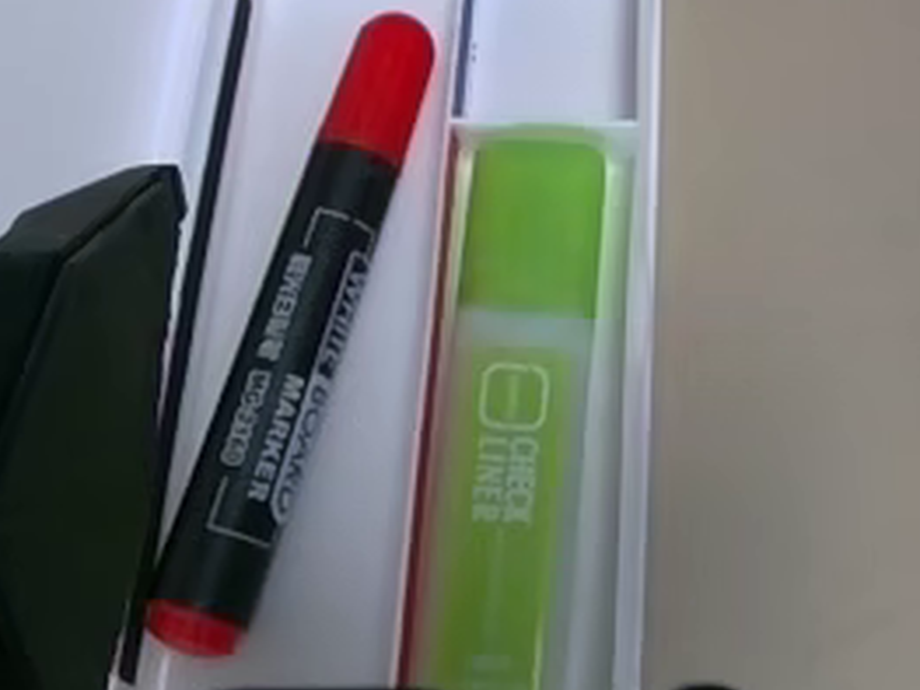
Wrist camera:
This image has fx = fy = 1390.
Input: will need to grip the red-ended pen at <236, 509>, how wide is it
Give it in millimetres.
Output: Something like 17 millimetres.
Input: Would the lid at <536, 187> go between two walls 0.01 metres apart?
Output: no
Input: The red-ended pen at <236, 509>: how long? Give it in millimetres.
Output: Estimated 124 millimetres.
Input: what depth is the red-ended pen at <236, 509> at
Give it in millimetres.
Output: The camera is 232 millimetres from the red-ended pen at <236, 509>.
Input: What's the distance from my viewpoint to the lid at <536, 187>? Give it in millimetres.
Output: 259 millimetres from the camera.
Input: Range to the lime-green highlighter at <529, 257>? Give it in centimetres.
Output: It's about 25 centimetres away.
